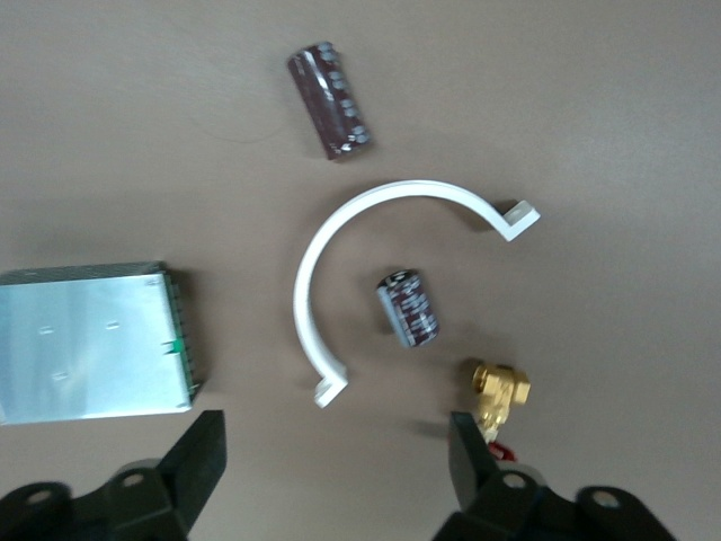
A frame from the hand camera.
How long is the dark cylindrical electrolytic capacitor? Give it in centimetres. 5.2 cm
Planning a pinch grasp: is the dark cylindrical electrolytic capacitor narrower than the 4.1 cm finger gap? yes
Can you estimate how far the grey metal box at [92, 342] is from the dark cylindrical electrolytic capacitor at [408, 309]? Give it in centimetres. 20.4 cm
